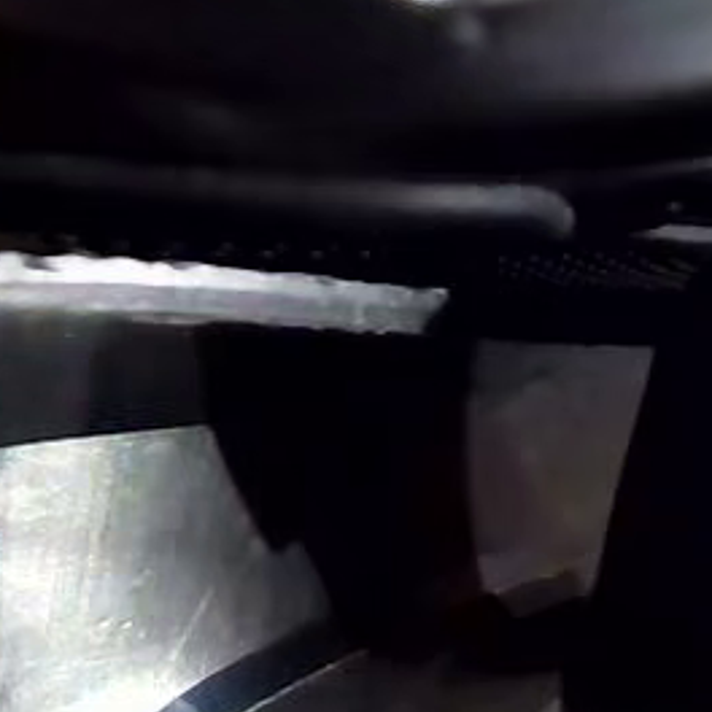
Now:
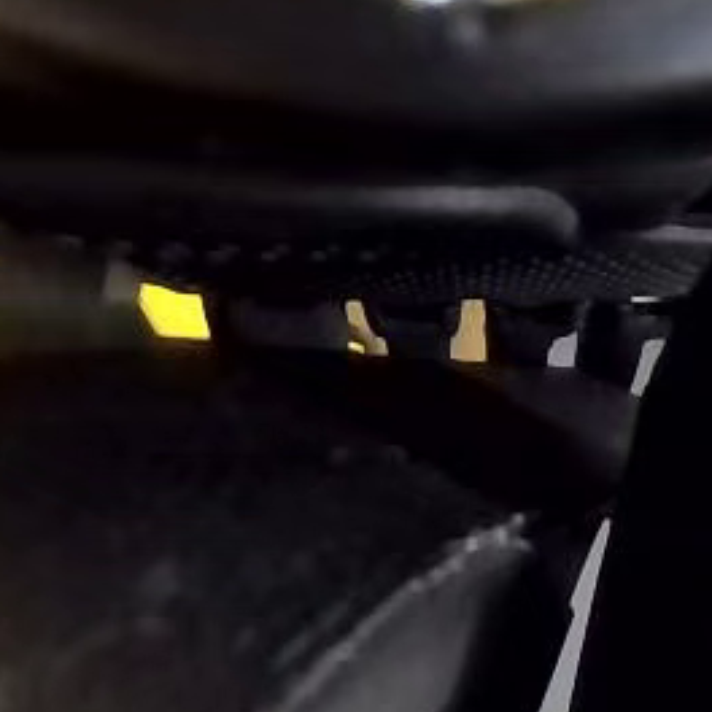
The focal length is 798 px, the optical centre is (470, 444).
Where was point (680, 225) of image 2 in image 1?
on the gripper
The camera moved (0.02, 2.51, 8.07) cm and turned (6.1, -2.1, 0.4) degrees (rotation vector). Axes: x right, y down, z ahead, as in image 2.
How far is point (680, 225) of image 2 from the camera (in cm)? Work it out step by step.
In image 1: it moves with the camera, so can't triangulate
Estimated depth ≈ 6.3 cm
